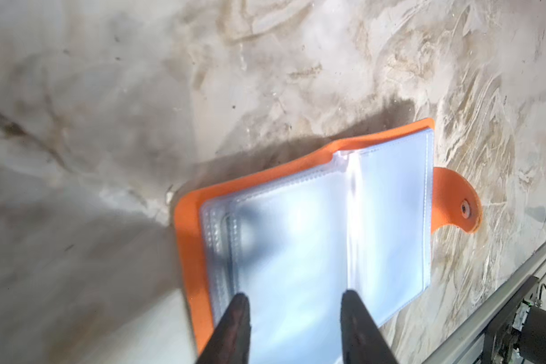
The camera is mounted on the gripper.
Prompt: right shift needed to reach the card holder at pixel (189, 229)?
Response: no

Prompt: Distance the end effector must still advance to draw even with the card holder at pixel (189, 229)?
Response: Looks like 16 millimeters.

